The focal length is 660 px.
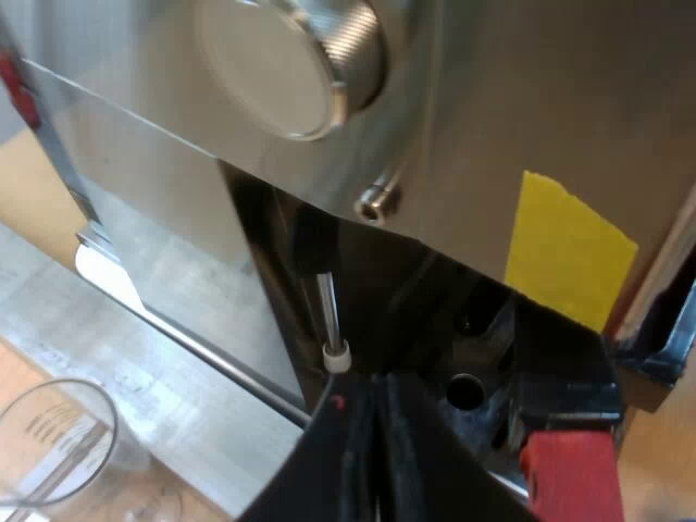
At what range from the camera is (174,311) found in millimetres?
340

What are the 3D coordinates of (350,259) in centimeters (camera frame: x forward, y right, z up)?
(26.9, -0.2, 0.8)

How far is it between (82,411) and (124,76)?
15.0cm

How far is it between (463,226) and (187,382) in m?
0.23

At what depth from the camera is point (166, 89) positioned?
0.609 feet

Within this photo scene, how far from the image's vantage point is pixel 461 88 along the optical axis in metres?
0.13

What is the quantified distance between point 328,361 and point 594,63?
0.21 meters

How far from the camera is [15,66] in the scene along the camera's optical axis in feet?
0.79

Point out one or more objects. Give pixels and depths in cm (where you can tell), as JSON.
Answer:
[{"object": "knurled round knob", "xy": [289, 65], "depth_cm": 13.0}, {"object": "measuring glass", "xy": [54, 446]}, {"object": "steam wand", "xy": [325, 299], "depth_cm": 26.5}, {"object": "wooden table", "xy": [207, 463], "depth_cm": 31.3}, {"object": "espresso machine", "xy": [163, 163], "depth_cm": 22.7}]

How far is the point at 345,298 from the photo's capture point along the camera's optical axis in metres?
0.28

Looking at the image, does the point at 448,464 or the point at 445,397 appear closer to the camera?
the point at 448,464

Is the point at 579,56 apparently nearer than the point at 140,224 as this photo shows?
Yes

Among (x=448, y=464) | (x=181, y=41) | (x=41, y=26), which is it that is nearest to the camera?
(x=448, y=464)

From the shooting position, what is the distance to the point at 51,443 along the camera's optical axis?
0.915ft

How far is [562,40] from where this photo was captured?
0.353ft

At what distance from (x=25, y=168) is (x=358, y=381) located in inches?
17.08

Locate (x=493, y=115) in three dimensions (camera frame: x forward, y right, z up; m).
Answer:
(0.126, 0.026, 0.031)

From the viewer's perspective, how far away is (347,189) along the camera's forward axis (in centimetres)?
16.8
